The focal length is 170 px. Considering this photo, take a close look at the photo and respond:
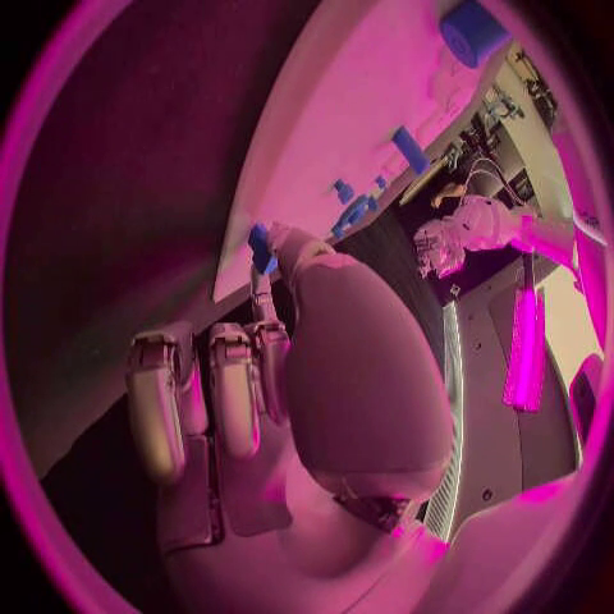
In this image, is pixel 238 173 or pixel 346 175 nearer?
pixel 238 173

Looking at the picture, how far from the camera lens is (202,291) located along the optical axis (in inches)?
5.98

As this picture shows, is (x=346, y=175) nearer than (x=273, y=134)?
No

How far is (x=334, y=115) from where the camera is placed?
0.06 m

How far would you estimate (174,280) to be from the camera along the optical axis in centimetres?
10.7

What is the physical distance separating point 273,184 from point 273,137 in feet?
0.07

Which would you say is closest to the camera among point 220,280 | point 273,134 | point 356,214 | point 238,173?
point 273,134

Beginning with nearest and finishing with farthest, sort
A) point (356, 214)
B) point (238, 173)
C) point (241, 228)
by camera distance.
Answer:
point (238, 173) → point (241, 228) → point (356, 214)

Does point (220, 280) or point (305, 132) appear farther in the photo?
point (220, 280)

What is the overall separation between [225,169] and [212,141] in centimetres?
1.7

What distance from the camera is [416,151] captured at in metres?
0.10

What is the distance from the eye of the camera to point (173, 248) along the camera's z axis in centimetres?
8.5

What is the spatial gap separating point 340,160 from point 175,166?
9.9cm

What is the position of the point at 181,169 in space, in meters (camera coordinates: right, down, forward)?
(-0.053, -0.048, 0.055)

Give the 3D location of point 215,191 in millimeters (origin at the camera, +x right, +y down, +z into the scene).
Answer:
(-47, -51, 80)

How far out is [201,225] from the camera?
0.299 feet

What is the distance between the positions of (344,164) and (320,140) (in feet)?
0.16

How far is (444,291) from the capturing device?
2335 millimetres

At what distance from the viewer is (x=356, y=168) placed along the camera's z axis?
129 millimetres

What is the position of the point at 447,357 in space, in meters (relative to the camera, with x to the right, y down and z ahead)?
(1.874, 0.521, 1.730)

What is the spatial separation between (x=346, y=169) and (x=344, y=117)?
2.24 inches

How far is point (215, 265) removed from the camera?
137mm

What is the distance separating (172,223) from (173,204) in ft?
0.04
